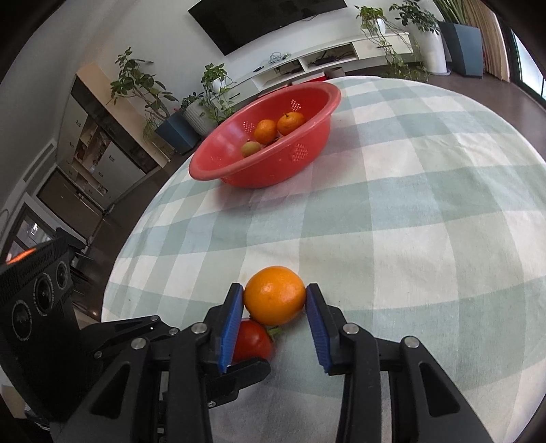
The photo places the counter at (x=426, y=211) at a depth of 11.7 cm.
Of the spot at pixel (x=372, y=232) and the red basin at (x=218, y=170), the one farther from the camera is the red basin at (x=218, y=170).
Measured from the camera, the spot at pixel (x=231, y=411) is 10.4 cm away.
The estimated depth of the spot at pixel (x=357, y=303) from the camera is 11.3 cm.
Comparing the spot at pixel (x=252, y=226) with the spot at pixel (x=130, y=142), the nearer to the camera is the spot at pixel (x=252, y=226).
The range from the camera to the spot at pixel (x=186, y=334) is 7.4 cm.
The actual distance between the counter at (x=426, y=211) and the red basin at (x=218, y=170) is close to 16.9 cm.
